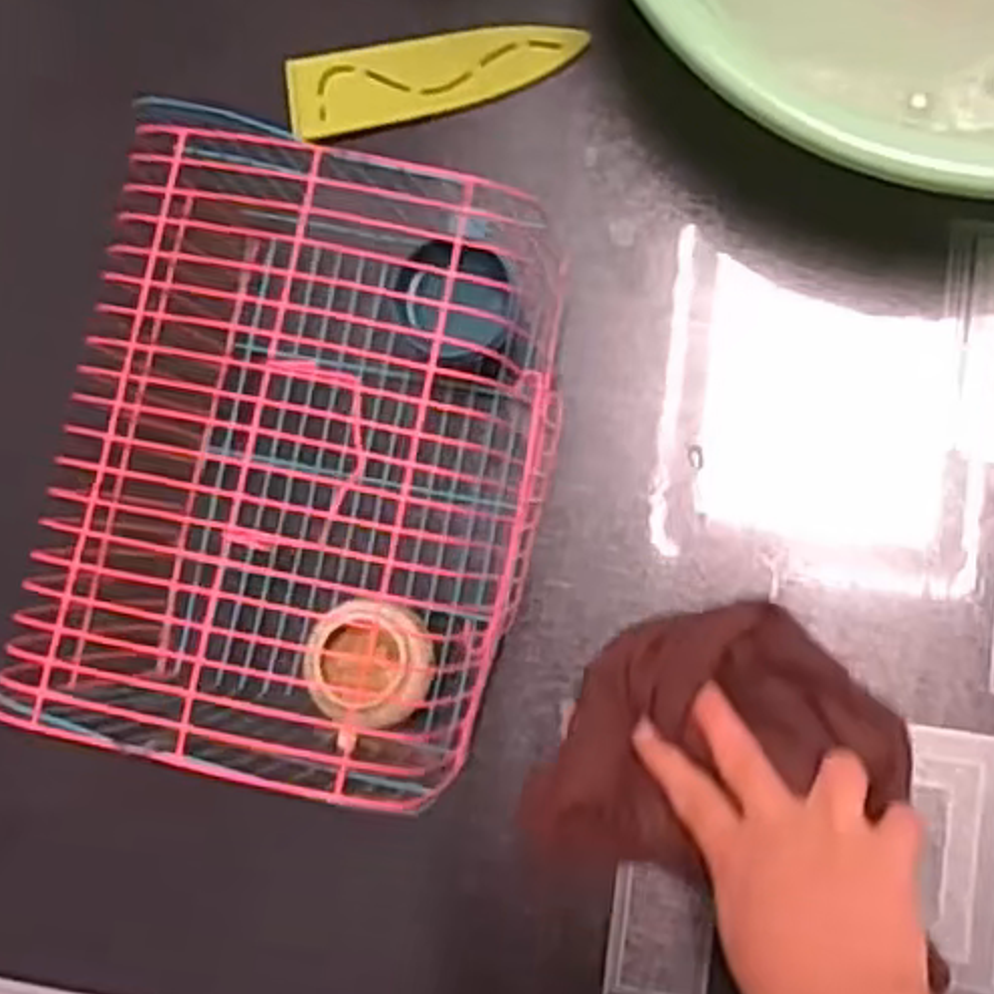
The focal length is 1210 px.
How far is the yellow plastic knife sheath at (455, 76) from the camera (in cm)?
61.5
